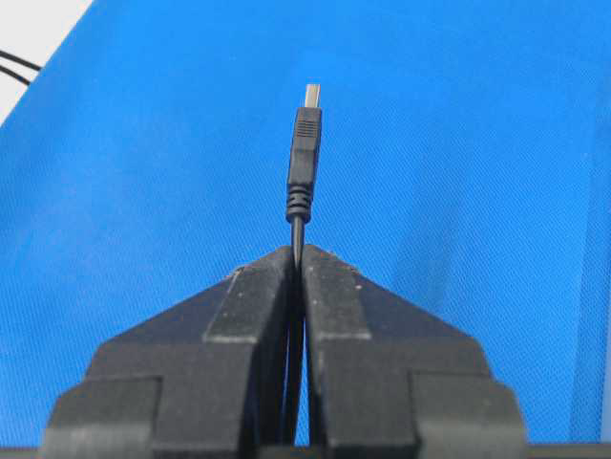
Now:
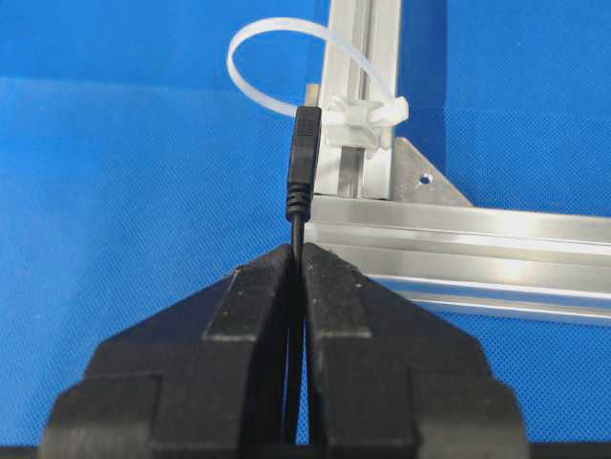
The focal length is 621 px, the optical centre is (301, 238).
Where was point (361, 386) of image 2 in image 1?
on the gripper
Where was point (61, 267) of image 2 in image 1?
out of view
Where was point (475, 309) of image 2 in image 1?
out of view
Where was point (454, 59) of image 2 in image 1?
out of view
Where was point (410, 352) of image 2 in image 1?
on the gripper
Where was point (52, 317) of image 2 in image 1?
out of view
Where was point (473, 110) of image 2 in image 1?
out of view
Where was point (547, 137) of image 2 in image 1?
out of view
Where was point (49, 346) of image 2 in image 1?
out of view
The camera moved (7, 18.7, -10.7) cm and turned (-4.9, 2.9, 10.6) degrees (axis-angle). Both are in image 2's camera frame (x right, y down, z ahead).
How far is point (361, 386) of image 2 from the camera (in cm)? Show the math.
In image 1: it moves with the camera, so can't triangulate
Depth ≈ 7.3 cm
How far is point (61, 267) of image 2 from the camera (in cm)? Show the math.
In image 1: out of view, so can't triangulate
Depth ≈ 24.2 cm
